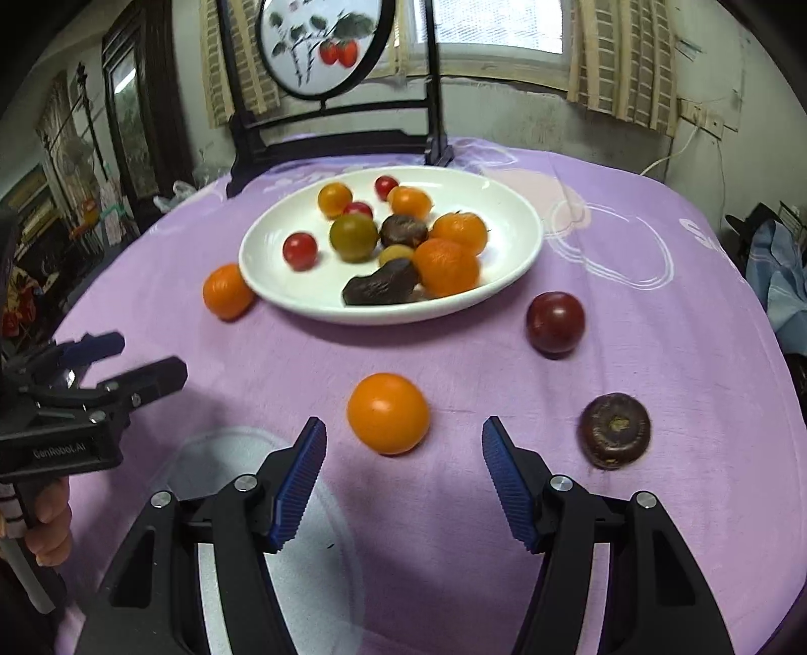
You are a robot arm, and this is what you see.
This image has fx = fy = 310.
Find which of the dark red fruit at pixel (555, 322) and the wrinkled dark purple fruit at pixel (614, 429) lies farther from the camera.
the dark red fruit
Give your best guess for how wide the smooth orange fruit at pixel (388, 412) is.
3.9 cm
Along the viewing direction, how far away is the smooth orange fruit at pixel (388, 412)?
13.3 cm
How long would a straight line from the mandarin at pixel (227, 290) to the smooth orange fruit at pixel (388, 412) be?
16.2 cm
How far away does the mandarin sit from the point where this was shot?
20.4 cm
